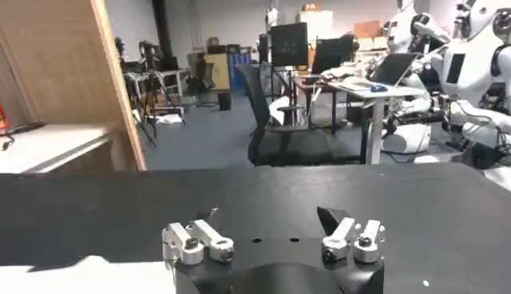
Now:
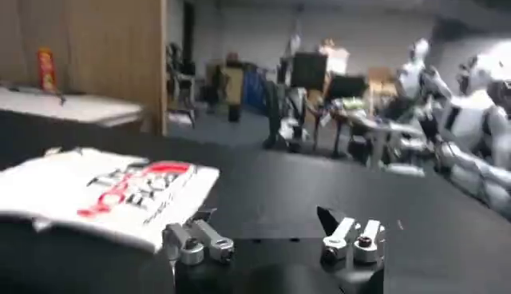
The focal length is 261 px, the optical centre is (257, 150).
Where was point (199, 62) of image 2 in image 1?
[180, 53]
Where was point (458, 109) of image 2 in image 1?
[461, 56]
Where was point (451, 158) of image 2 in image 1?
[462, 117]
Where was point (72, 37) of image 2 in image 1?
[13, 64]
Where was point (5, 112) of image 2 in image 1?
out of view
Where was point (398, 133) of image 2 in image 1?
[397, 97]
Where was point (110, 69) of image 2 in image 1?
[66, 91]
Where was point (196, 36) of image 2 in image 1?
[169, 28]
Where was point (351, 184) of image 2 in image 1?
[347, 206]
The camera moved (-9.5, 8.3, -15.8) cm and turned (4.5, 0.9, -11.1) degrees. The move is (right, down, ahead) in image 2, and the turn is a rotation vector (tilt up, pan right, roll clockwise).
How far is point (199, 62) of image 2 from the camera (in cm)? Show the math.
In image 1: (180, 53)
Lens distortion: small
With the camera's turn undone = (180, 53) rotated by (-4.5, -0.9, 11.1) degrees = (195, 62)
Shift in x = 195 - 199 = -4 px, too small to triangulate
Depth: about 711.4 cm
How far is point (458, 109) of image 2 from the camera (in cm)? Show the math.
In image 1: (461, 56)
Lens distortion: small
With the camera's turn undone = (461, 56) rotated by (-4.5, -0.9, 11.1) degrees = (463, 118)
Shift in y = 118 - 109 = 9 px, too small to triangulate
Depth: about 175.3 cm
